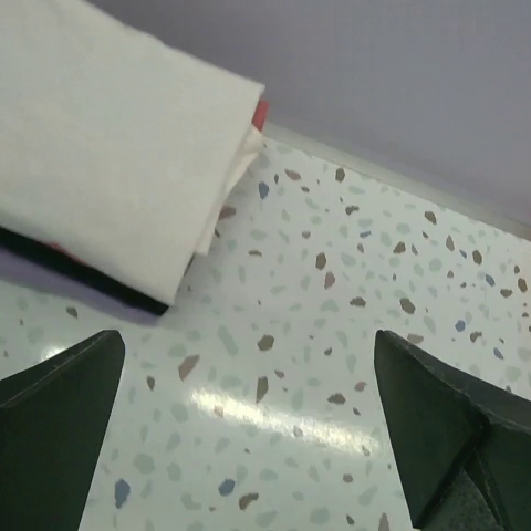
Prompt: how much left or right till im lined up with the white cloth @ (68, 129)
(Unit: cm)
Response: left: 15.1

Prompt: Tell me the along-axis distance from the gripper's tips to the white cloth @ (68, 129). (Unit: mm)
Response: 229

